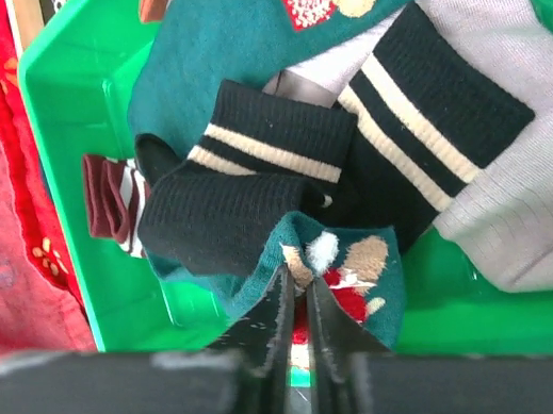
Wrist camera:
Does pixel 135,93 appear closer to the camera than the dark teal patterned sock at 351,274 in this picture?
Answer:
no
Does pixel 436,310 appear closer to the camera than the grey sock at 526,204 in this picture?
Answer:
no
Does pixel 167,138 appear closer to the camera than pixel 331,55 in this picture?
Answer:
no
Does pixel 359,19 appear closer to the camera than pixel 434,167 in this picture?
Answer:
no
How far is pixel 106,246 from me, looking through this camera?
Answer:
around 333 millimeters
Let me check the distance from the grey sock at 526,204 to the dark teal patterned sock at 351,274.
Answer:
around 79 millimeters
